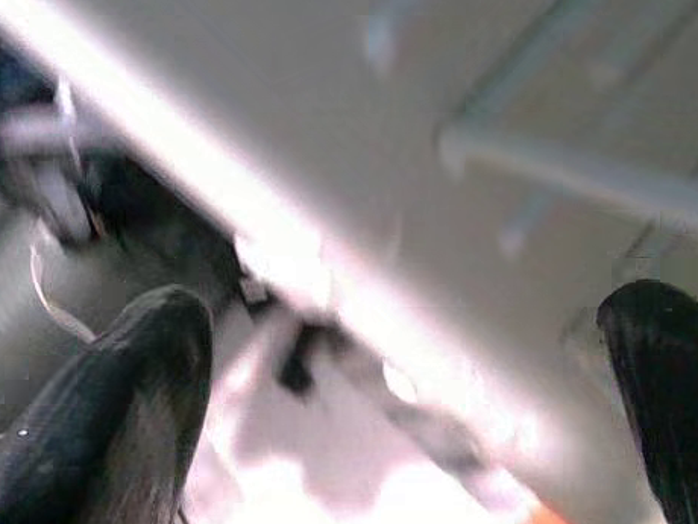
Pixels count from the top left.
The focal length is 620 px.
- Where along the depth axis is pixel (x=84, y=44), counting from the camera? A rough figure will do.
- 7 in.
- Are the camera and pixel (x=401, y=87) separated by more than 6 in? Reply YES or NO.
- YES.
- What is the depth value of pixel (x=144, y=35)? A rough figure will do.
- 7 in.
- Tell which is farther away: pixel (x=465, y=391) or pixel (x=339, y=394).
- Pixel (x=339, y=394).
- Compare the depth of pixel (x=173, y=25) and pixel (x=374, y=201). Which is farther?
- Pixel (x=374, y=201).
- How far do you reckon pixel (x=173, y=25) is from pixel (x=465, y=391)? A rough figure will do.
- 9 in.
